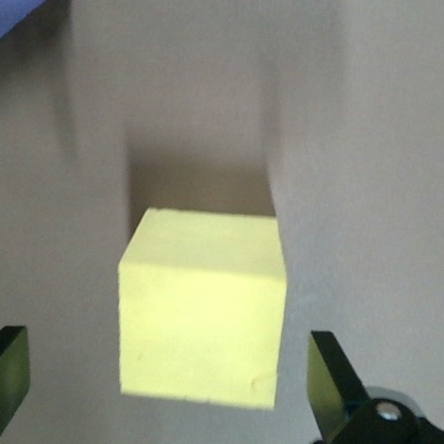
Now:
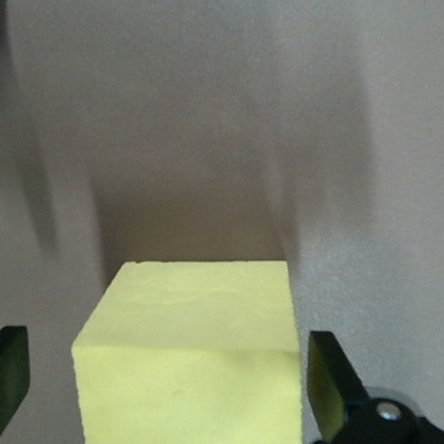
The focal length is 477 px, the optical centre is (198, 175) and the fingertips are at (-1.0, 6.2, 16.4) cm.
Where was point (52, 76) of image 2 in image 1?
[102, 48]
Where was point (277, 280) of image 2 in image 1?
[270, 230]
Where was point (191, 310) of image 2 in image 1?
[205, 246]
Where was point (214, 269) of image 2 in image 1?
[220, 218]
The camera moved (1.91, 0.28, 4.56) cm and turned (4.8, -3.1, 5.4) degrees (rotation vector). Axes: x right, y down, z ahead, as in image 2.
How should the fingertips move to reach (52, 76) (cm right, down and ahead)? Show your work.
In image 1: (102, 48)
Lens distortion: small
Corrected for the turn = (102, 48) rotated by (-4.8, 3.1, -5.4) degrees = (121, 99)
Shift in x = 121 - 52 = 69 px
Pixels from centre = 121 - 198 = -77 px
Depth = (focal length * move right - pixels from centre * move ahead) / shift = (477 * 1.91 - (-77) * 4.56) / 69 = (911.07 - (-351.12)) / 69 = 1262.19 / 69 = 18.3 cm
Right of the camera = (x - centre x) * depth / focal length = (52 - 198) * 18.3 / 477 = -5.6 cm
Down from the camera = (y - centre y) * depth / focal length = (76 - 175) * 18.3 / 477 = -3.8 cm
Offset = (right, down, depth) - fingertips = (-5.6, -3.8, 18.3) - (-1.0, 6.2, 16.4) = (-4.6, -10.0, 1.9) cm
Between the fingers? no
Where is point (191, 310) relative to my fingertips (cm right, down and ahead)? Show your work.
In image 1: (205, 246)
Lens distortion: small
Corrected for the turn = (205, 246) rotated by (-4.8, 3.1, -5.4) degrees = (240, 285)
Shift in x = 240 - 191 = 49 px
Pixels from centre = 240 - 198 = 42 px
Depth = (focal length * move right - pixels from centre * move ahead) / shift = (477 * 1.91 - 42 * 4.56) / 49 = (911.07 - 191.52) / 49 = 719.55 / 49 = 14.7 cm
Right of the camera = (x - centre x) * depth / focal length = (191 - 198) * 14.7 / 477 = -0.2 cm
Down from the camera = (y - centre y) * depth / focal length = (310 - 175) * 14.7 / 477 = 4.2 cm
Offset = (right, down, depth) - fingertips = (-0.2, 4.2, 14.7) - (-1.0, 6.2, 16.4) = (0.8, -2.0, -1.7) cm
Between the fingers? no
